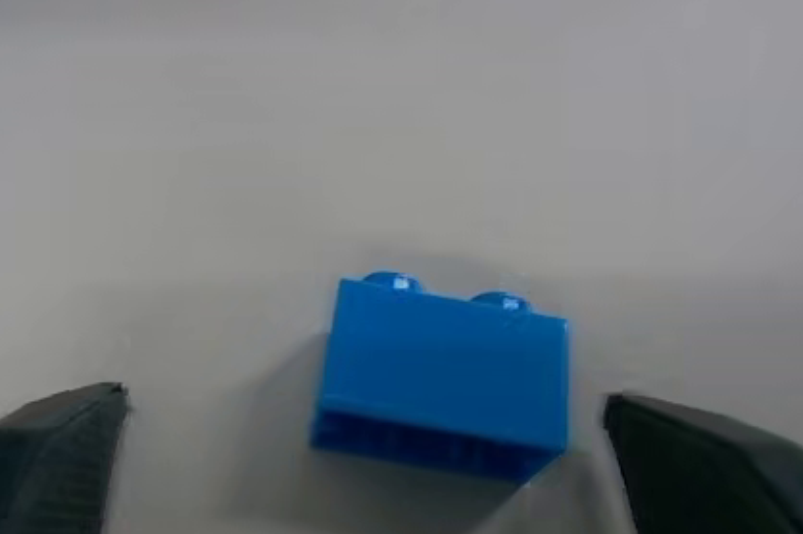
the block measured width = 3.0 centimeters
